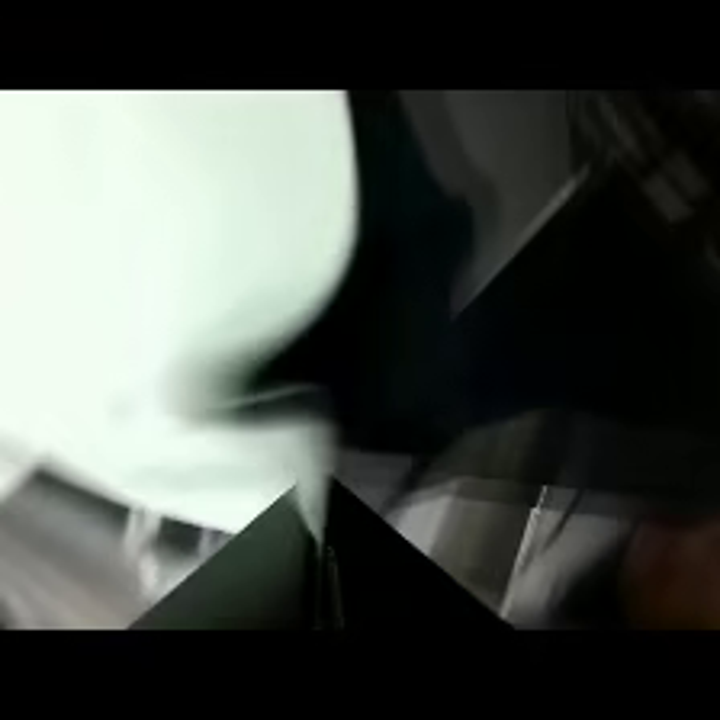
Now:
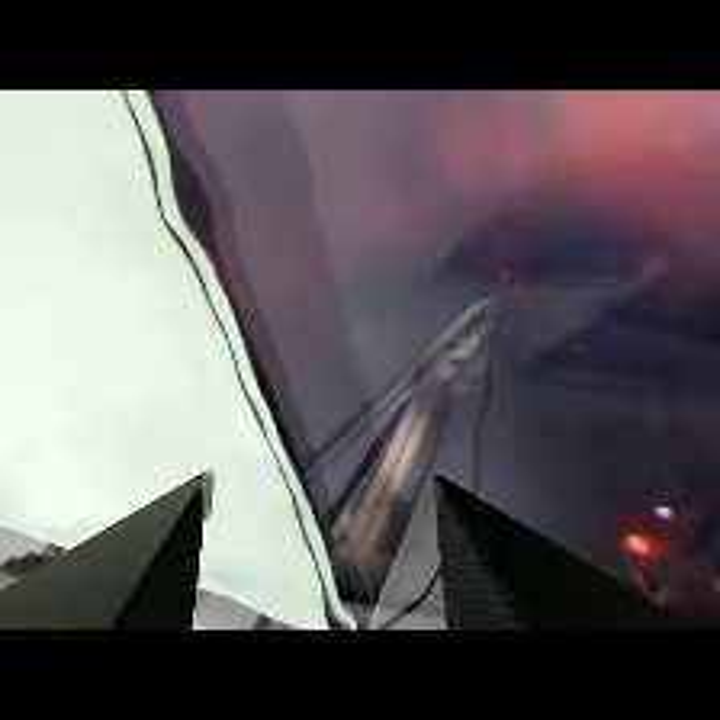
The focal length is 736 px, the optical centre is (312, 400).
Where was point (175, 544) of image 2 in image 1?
on the gripper
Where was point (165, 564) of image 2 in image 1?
on the gripper
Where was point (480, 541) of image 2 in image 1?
on the gripper
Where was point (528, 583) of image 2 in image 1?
on the gripper
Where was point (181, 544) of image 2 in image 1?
on the gripper
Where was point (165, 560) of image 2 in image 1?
on the gripper
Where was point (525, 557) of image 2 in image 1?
on the gripper
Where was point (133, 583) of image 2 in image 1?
on the gripper
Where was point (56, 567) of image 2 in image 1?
on the gripper
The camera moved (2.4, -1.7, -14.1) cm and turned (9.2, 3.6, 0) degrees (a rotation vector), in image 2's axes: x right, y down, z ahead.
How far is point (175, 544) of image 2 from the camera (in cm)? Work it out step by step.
Match in image 1: it moves with the camera, so can't triangulate
Depth by eye: about 16.3 cm
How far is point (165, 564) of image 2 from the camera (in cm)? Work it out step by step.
Match in image 1: it moves with the camera, so can't triangulate
Depth by eye: about 15.7 cm
